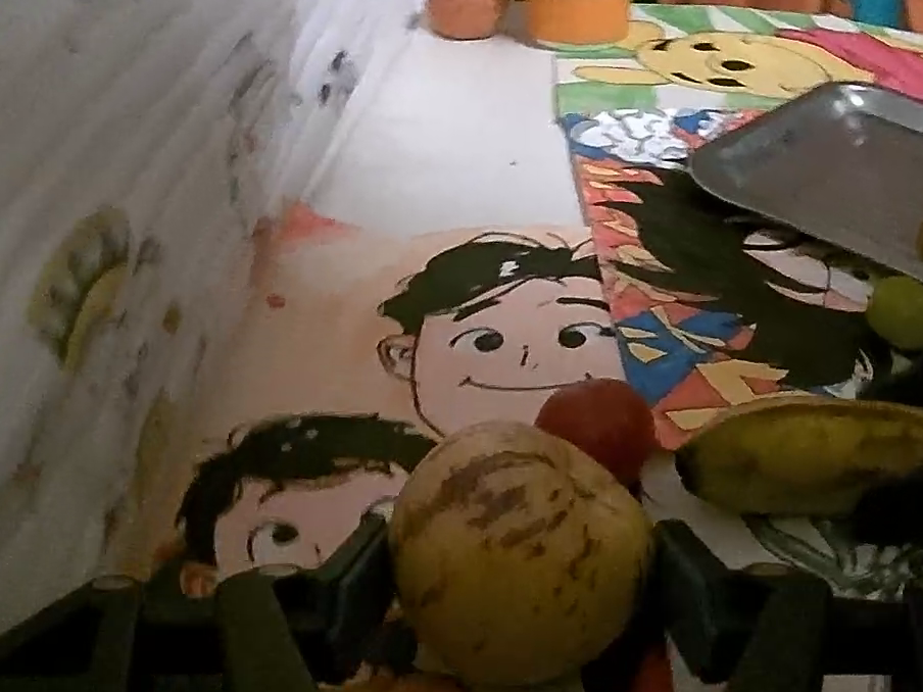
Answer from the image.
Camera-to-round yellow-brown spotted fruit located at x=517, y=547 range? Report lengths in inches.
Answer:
4.9 inches
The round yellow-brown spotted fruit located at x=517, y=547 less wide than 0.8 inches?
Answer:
no
